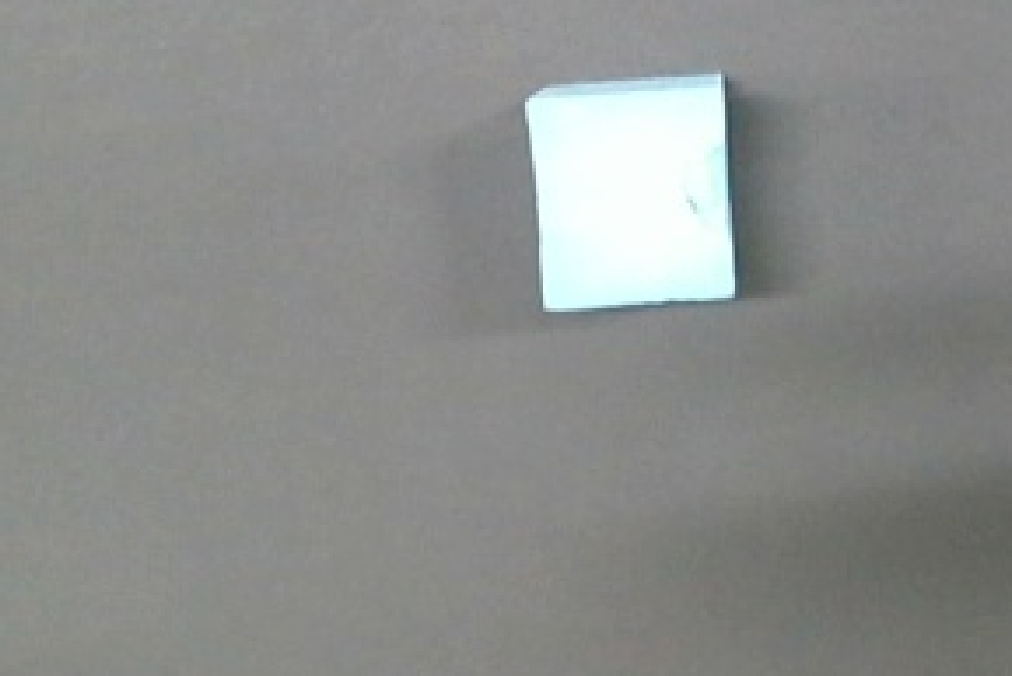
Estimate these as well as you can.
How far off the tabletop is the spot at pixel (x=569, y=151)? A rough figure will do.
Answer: 5 cm.
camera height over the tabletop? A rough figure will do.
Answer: 46 cm.
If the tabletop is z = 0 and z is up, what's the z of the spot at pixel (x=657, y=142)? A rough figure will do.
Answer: 5 cm.
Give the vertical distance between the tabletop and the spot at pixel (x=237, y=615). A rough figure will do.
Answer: 0 cm.
